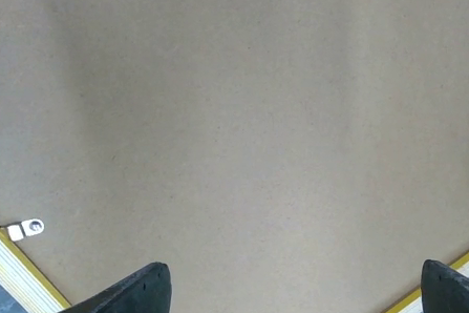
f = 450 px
**Which way is the small metal clip at (28, 228), left or right of the gripper jaws?
a) right
b) left**
b) left

**Give the along-axis distance from the fingertip plane to the small metal clip at (28, 228).
a) 547mm
b) 135mm
c) 271mm
d) 67mm**
d) 67mm

